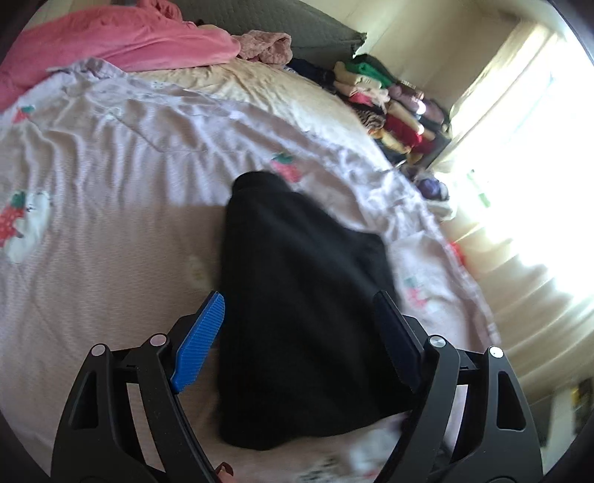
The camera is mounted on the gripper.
Question: Next, the distance between the dusty-pink cloth at (267,46) and the pink strawberry-print bedspread at (111,208).
Answer: approx 145.5 centimetres

Question: In this picture, how far from the camera is the pink strawberry-print bedspread at (111,208)?
Answer: It's 17.2 centimetres away.

Question: I need the actual distance from the spot at (162,78) to the spot at (363,418), not the on-screen one.
Answer: 77.5 centimetres

Question: The spot at (363,418) is it farther from camera than the dusty-pink cloth at (267,46)? Return a boolean.
Answer: false

Question: Let me know the depth of the spot at (449,306).
Answer: It's roughly 35.4 centimetres from the lens.

Question: Okay, how far behind the spot at (130,323) does the spot at (316,165) sit?
Answer: Roughly 26.0 centimetres farther from the camera.

Question: I'd like the distance from the camera to the spot at (162,78).
Answer: 43.6 centimetres from the camera.

Question: The spot at (227,398) further away than the spot at (450,229)? Return a boolean.
Answer: false

